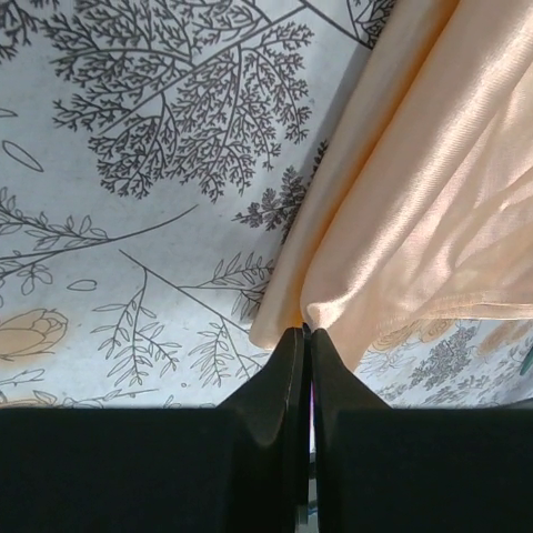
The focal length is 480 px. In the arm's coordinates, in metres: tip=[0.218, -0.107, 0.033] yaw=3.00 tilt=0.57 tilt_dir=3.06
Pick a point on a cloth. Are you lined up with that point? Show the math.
Cloth: at (471, 230)
Going straight down, the gripper lands at: (276, 289)
Error right in the picture ≈ 0.092 m
Error up in the picture ≈ -0.017 m (measured parallel to the ground, though from here the point appears above the landing spot)
Picture right, in the arm's axes = (cos(yaw), sin(yaw)) = (cos(3.00), sin(3.00)) = (-0.990, 0.141)
Picture up, in the arm's axes = (-sin(yaw), cos(yaw)) = (-0.141, -0.990)
Move = error right · picture right + error up · picture up = 0.092 · (-0.990, 0.141) + (-0.017) · (-0.141, -0.990) = (-0.089, 0.030) m
New position = tip + move = (0.218, -0.107) + (-0.089, 0.030) = (0.129, -0.077) m
Distance to move = √((-0.089)² + 0.030²) = 0.094 m
Lined up (within 0.02 m)? 0.094 ≥ 0.02, so no
